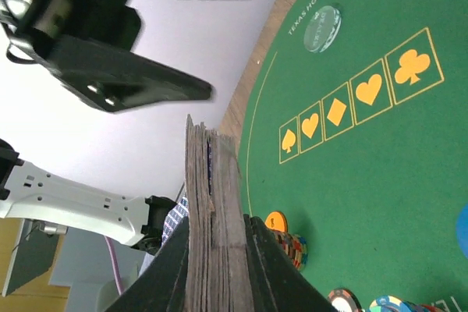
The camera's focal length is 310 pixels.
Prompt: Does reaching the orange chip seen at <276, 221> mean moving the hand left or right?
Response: The orange chip seen at <276, 221>? right.

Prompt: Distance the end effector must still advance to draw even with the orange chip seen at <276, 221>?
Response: Approx. 22.6 cm.

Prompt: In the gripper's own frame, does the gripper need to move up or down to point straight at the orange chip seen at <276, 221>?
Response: Go down.

